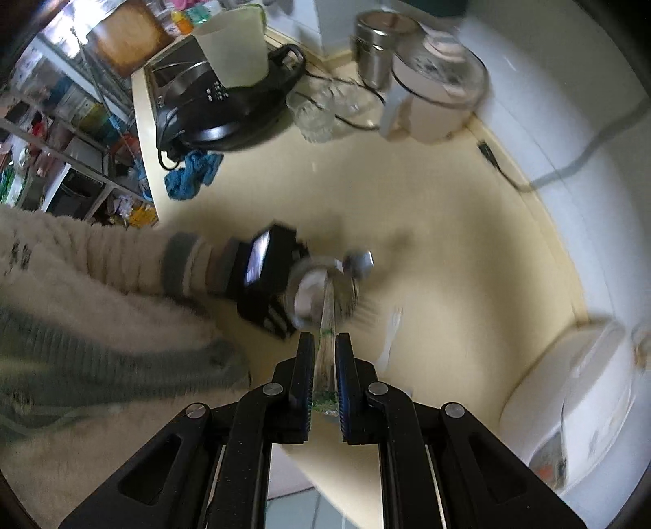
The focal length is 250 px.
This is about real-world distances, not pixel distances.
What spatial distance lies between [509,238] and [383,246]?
269 millimetres

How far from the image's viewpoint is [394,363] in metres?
0.401

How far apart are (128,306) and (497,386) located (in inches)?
24.42

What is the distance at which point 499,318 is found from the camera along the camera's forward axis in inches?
15.11

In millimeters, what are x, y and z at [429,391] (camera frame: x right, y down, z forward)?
(192, 203, 387)

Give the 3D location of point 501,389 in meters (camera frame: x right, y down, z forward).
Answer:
(0.355, 0.221, 0.366)

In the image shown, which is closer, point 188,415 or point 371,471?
point 188,415

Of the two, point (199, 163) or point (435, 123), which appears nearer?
point (435, 123)

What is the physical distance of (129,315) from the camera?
9.21 inches

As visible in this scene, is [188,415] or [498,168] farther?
[498,168]

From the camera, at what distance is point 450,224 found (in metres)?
0.413

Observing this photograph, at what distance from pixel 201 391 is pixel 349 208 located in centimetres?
37.4

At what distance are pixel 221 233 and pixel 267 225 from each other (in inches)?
3.84

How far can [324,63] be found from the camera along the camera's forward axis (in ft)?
1.455

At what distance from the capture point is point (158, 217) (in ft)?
1.602

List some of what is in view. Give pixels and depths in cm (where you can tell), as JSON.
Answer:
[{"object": "white plastic fork", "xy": [391, 338], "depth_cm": 40.6}, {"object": "black appliance", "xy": [228, 106], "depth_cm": 38.7}, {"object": "jar", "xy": [309, 285], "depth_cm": 27.4}, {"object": "blue cloth", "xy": [193, 175], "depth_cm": 44.6}, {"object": "white rice cooker", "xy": [570, 407]}]

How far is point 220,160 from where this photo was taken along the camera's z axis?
47.1cm

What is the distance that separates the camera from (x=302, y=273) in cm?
27.9
